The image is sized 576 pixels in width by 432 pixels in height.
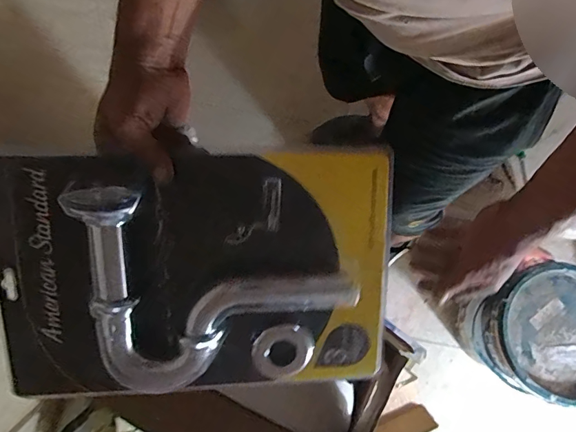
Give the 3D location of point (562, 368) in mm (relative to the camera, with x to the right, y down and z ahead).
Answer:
(599, 331, 928)

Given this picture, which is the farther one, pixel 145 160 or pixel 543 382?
pixel 543 382

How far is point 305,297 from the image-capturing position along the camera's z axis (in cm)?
44.4

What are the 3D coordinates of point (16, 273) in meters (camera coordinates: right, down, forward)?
(-0.273, 0.057, 0.449)

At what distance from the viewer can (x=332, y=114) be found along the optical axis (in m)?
1.31

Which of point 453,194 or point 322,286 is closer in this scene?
point 322,286

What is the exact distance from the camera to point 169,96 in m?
0.42

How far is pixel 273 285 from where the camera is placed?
449 millimetres

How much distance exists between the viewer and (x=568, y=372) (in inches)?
36.39

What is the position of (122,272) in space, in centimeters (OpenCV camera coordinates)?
(-15.9, 5.4, 42.5)

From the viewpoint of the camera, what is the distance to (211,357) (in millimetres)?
458

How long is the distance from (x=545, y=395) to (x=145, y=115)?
0.98m

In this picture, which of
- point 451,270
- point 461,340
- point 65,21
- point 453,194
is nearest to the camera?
point 451,270

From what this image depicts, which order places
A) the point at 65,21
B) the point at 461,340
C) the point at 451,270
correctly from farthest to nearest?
the point at 461,340 > the point at 65,21 > the point at 451,270

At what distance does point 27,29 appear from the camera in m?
0.80

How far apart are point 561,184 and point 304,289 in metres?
0.27

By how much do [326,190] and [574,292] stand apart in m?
0.82

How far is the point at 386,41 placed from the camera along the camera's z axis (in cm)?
39.8

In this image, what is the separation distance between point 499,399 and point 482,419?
0.08m

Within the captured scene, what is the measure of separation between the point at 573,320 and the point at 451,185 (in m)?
0.57

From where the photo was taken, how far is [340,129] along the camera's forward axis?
1243 mm

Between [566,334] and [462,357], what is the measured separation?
0.44 meters

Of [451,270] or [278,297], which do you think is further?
[451,270]
